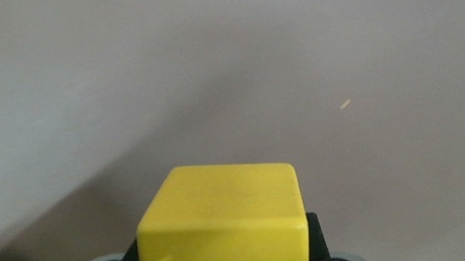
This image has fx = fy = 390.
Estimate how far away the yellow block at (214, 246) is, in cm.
11.5
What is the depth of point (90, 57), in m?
0.40
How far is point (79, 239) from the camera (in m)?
0.45
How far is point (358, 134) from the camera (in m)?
0.43
